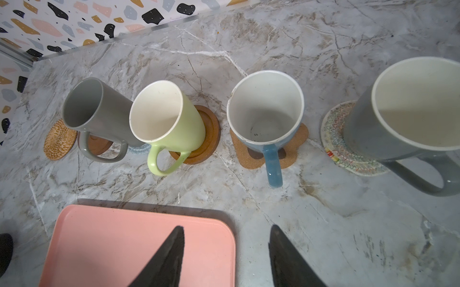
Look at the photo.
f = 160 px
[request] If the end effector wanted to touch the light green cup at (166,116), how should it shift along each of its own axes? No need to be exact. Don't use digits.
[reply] Ten centimetres left, zero centimetres up, nineteen centimetres forward.
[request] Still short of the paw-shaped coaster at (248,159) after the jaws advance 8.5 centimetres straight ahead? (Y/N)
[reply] Y.
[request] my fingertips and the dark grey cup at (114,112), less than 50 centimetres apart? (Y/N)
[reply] Y.
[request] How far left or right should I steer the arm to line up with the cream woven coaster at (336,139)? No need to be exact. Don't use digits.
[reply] Seventeen centimetres right.
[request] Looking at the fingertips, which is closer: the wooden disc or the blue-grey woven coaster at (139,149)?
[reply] The wooden disc.
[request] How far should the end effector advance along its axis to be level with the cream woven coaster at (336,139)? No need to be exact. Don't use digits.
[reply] Fifteen centimetres.
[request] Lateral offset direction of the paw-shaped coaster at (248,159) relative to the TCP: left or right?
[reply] Right.
